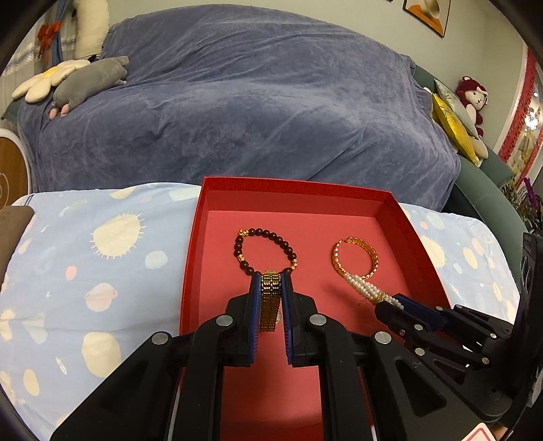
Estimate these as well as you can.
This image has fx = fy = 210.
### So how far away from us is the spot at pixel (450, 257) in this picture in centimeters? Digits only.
26.6

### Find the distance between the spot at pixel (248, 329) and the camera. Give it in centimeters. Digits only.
7.4

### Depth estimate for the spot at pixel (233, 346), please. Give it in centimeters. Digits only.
6.6

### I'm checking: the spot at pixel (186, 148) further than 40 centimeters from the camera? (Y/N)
Y.

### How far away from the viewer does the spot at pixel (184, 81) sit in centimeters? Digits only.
69.5

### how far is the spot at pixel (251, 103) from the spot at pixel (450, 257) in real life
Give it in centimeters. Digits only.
66.0

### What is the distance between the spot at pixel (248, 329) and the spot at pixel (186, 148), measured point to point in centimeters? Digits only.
65.7

